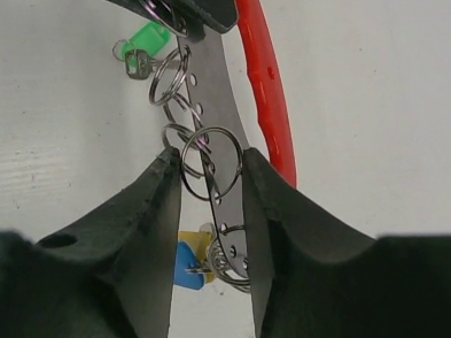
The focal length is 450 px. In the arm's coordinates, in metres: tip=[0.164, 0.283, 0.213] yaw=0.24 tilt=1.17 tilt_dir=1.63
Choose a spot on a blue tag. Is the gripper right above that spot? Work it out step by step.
Blue tag: at (189, 281)
Where the gripper would land: (211, 156)
Gap right in the picture ≈ 0.011 m, after correcting for the viewing angle (in raw pixels, the point is left of the landing spot)
Gap up in the picture ≈ -0.046 m
Picture right, in the arm's axes = (cos(yaw), sin(yaw)) = (cos(0.24), sin(0.24)) = (0.971, 0.238)
Picture up, in the arm's axes = (-sin(yaw), cos(yaw)) = (-0.238, 0.971)
Move = gap right × picture right + gap up × picture up = 0.011 × (0.971, 0.238) + (-0.046) × (-0.238, 0.971) = (0.022, -0.042) m
Target = tip + move = (0.164, 0.283) + (0.022, -0.042) = (0.186, 0.241) m
Distance to move = √(0.022² + (-0.042)²) = 0.047 m
Lined up (within 0.02 m)? 0.047 ≥ 0.02, so no
